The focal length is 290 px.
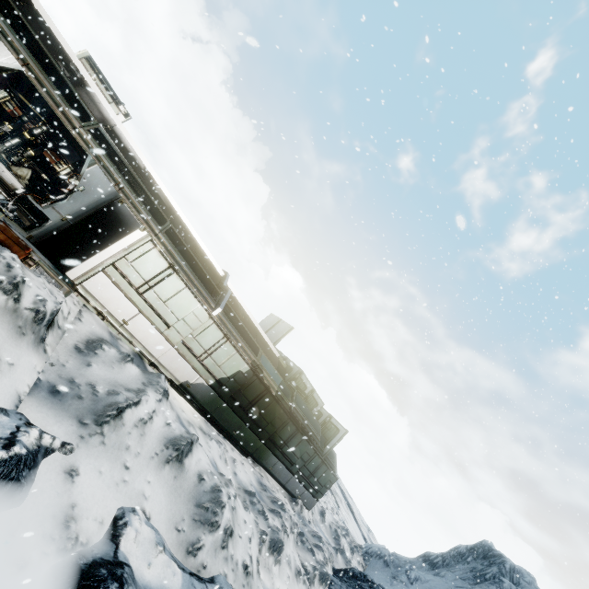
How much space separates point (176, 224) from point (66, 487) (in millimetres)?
9760

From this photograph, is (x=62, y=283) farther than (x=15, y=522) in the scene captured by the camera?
Yes

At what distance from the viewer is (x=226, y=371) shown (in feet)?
41.6

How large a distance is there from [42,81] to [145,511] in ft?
36.6

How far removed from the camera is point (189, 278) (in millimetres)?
11289

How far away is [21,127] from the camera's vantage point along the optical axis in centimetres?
1359

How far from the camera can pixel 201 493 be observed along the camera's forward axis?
7.79 metres

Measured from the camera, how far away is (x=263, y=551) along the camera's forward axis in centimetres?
951

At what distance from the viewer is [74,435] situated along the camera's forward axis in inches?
224

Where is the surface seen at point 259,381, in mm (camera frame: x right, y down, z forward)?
(-1648, 4044, 13695)

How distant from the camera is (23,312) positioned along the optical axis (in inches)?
237

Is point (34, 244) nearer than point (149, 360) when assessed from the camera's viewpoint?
Yes

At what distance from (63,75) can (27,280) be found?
666 centimetres

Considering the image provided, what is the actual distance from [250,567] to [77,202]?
11.1m

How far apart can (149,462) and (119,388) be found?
6.32ft

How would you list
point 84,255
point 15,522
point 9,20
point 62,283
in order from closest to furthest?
point 15,522
point 62,283
point 84,255
point 9,20

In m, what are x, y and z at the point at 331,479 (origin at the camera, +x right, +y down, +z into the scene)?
(2.34, 11.66, 18.52)

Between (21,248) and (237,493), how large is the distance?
10274 mm

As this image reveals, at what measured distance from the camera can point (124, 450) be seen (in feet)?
21.2

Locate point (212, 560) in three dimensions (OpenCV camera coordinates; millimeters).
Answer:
(-1904, 6160, 6809)

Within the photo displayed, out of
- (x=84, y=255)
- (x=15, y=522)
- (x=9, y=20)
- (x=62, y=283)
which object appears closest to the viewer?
(x=15, y=522)

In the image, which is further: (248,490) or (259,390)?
(259,390)

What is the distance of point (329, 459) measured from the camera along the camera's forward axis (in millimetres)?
18812
